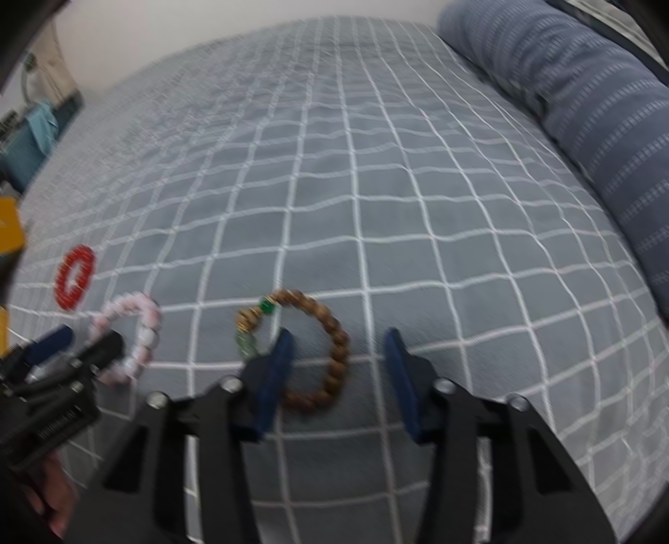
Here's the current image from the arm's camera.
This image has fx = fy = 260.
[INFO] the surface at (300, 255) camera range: 156 millimetres
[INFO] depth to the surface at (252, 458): 95 millimetres
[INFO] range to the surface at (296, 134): 241 millimetres
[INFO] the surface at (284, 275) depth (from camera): 148 millimetres
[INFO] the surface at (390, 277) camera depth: 146 millimetres
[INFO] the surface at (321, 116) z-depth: 262 millimetres
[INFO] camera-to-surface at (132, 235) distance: 174 millimetres
